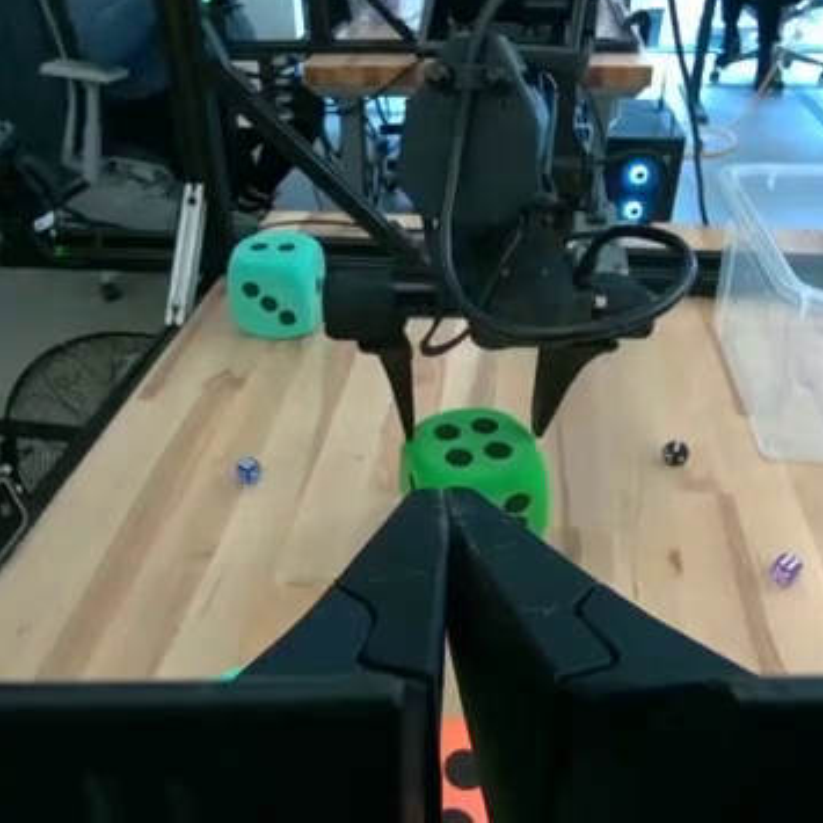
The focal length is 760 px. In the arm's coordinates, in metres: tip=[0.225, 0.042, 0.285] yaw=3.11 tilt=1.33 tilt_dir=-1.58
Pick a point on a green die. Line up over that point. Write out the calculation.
Green die: pixel (471, 450)
Spot straight below the gripper: below the picture
Offset right in the picture ~ 0.025 m
Offset up in the picture ~ 0.287 m
Picture right, in the arm's axes = (cos(yaw), sin(yaw)) = (cos(3.11), sin(3.11)) = (-1.000, 0.032)
Picture up, in the arm's axes = (-sin(yaw), cos(yaw)) = (-0.032, -1.000)
Move = offset right * picture right + offset up * picture up = 0.025 * (-1.000, 0.032) + 0.287 * (-0.032, -1.000) = (-0.034, -0.286) m
Target = tip + move = (0.225, 0.042) + (-0.034, -0.286) = (0.191, -0.244) m
Length of the move = sqrt((-0.034)**2 + (-0.286)**2) = 0.288 m
Lined up to begin with (within 0.02 m)? 0.288 >= 0.02, so no
